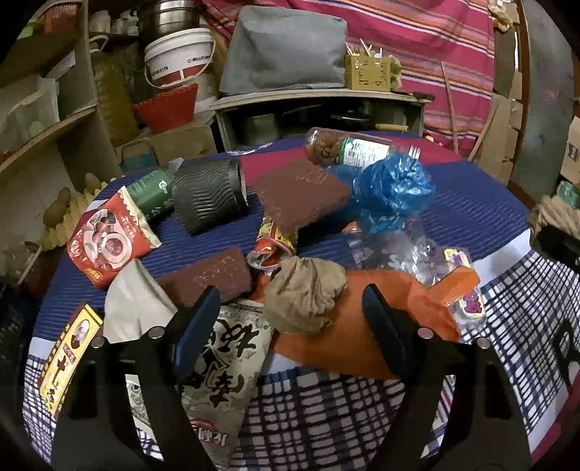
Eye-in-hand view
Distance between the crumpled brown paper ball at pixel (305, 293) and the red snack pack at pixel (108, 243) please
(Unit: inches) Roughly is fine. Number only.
8
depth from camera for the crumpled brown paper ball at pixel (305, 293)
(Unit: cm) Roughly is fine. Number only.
11
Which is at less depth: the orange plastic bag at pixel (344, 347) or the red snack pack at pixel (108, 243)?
orange plastic bag
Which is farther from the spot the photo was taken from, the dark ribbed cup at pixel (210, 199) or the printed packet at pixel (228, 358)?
dark ribbed cup
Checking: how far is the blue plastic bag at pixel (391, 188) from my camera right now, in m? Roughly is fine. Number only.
0.13
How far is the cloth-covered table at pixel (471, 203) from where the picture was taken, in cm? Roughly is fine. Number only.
21
